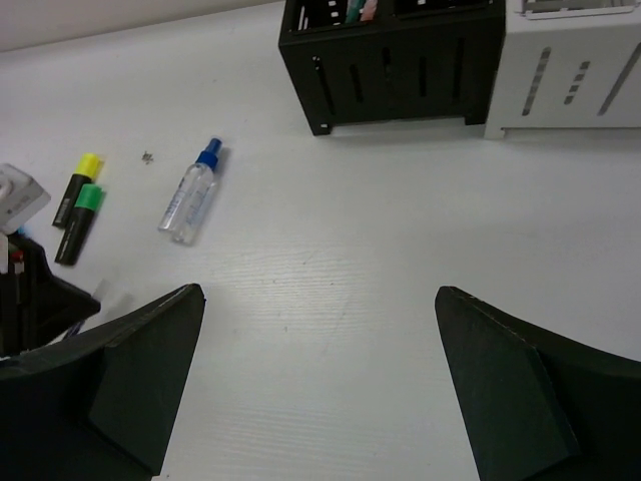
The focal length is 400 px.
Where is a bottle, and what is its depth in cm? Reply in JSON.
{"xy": [183, 217], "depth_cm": 43.3}
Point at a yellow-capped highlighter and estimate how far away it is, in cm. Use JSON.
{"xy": [90, 165], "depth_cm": 51.6}
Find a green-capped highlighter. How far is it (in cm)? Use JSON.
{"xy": [90, 197], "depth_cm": 48.9}
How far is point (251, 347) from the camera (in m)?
0.379
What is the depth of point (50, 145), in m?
0.571
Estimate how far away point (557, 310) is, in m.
0.328
